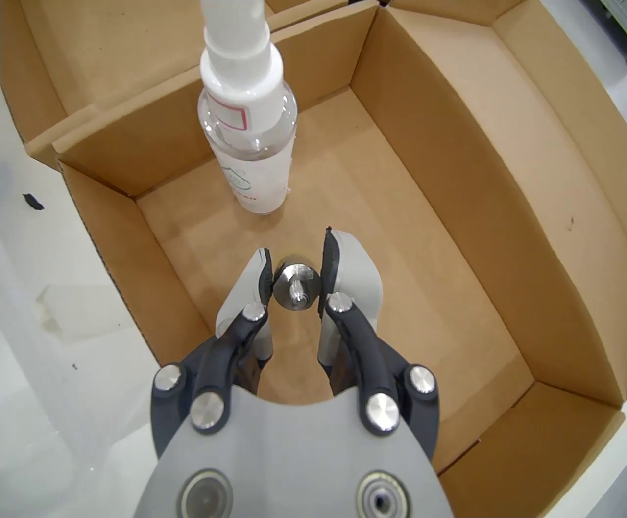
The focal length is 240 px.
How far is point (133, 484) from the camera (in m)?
0.15
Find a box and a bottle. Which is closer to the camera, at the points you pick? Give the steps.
Box: pixel (490, 171), depth ≈ 14.2 cm
Bottle: pixel (251, 122), depth ≈ 8.2 cm
Depths: 8.2 < 14.2
Closer to the camera: bottle
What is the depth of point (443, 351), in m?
0.18
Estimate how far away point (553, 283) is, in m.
0.14
